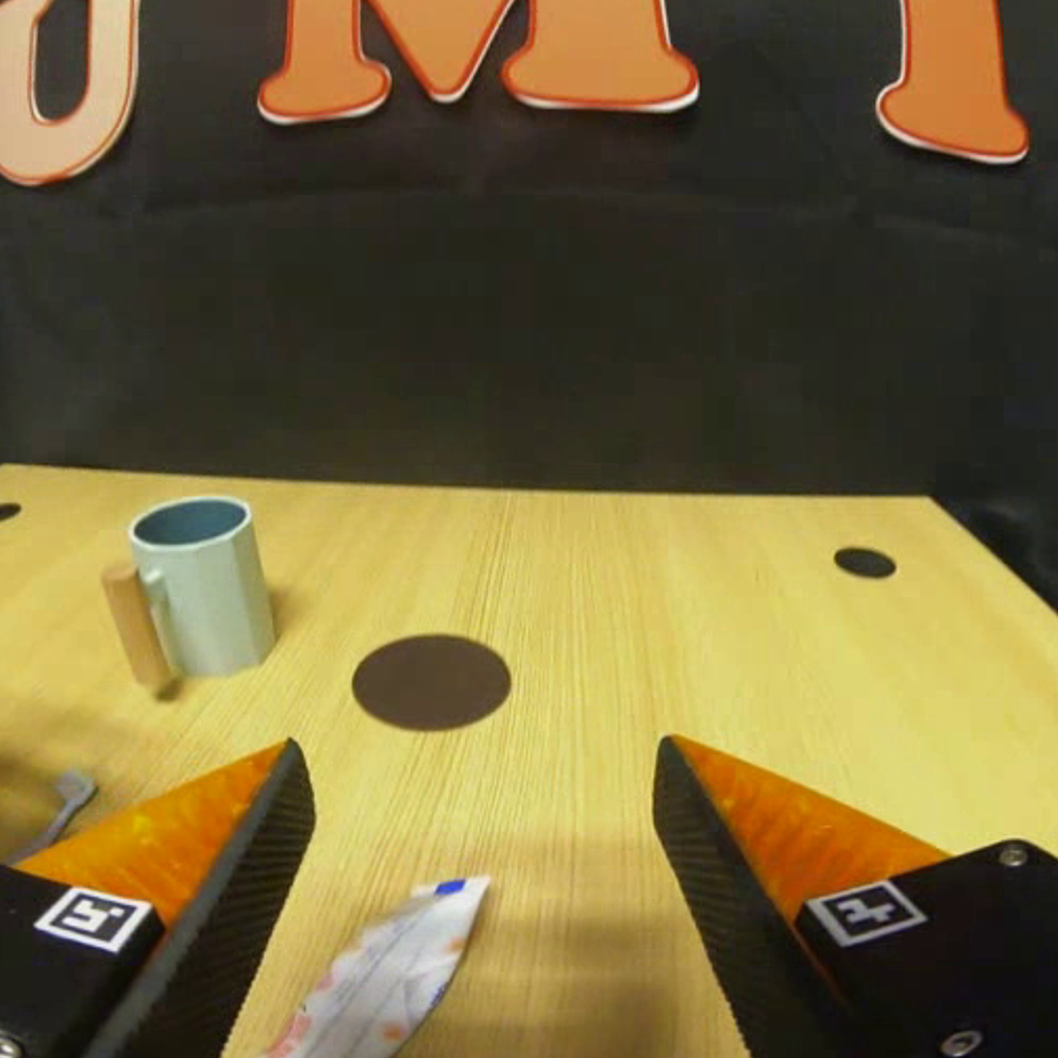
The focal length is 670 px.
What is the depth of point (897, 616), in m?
0.358
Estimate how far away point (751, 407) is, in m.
0.523
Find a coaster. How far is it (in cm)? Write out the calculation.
Pixel: (430, 681)
Edges: (353, 682), (510, 682)
Apparent size = 510 - 353 = 157 px
Real size ≈ 8.3 cm
Distance = focal length × real size / apparent size = 670 × 8.3 / 157 = 35.4 cm
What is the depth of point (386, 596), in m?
0.423
